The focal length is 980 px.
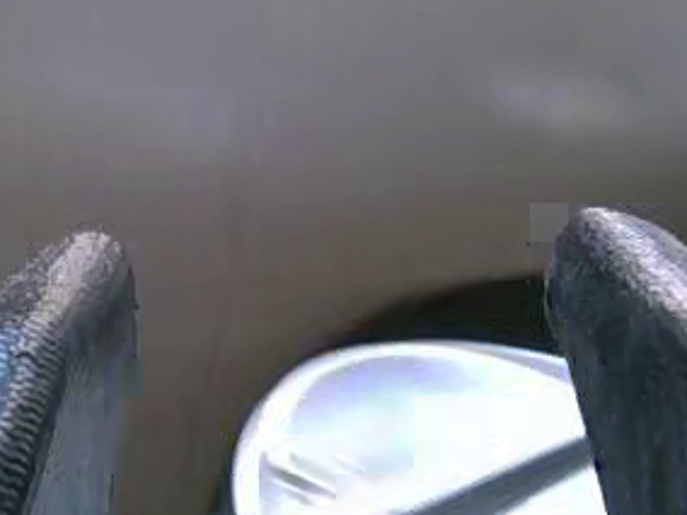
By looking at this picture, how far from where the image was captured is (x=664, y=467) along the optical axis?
3.08 inches

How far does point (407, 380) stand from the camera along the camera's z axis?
379 millimetres

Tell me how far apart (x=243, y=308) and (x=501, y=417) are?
0.532ft

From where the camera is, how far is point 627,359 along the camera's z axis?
86mm

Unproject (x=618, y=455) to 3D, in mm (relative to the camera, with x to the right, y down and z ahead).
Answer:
(23, 17, 88)

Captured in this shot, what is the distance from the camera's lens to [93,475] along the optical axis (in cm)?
7.9

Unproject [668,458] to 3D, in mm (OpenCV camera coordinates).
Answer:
(24, 15, 77)

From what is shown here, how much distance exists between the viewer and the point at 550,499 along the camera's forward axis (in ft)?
1.135

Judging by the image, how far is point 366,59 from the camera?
47.2 centimetres

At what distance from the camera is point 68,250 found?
0.096 metres

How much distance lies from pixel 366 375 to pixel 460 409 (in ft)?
0.132

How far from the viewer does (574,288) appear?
10.0 centimetres

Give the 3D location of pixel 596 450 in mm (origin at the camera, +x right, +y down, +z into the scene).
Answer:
(23, 18, 95)

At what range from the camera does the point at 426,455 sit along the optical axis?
0.364m

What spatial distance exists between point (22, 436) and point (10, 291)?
22 mm
